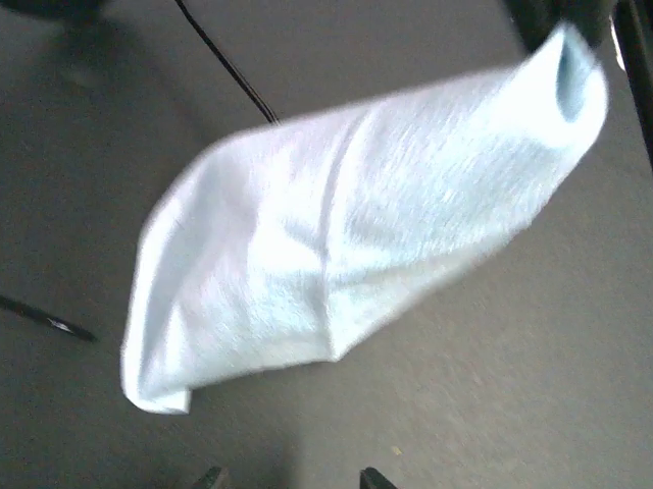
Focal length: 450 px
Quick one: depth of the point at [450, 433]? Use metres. 0.147 metres
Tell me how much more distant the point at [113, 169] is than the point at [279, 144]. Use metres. 0.068 metres
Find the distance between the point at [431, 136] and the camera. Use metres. 0.070 metres
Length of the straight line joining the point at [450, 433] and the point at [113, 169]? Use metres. 0.152 metres
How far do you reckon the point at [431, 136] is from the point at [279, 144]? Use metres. 0.037 metres
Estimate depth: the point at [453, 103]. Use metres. 0.067 metres
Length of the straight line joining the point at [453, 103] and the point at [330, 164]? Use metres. 0.024 metres
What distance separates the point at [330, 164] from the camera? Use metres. 0.082 metres
